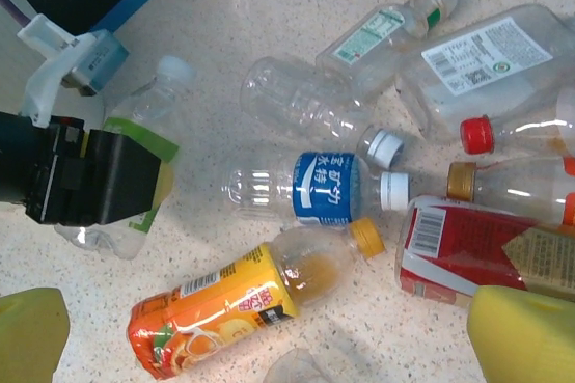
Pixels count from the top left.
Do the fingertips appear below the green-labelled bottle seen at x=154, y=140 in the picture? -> yes
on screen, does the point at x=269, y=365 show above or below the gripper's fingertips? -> below
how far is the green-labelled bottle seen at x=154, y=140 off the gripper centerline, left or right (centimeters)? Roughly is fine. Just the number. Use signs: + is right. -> -8
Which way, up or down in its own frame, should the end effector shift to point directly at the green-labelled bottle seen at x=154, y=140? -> down
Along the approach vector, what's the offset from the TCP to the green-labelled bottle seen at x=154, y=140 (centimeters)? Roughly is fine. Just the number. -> 21
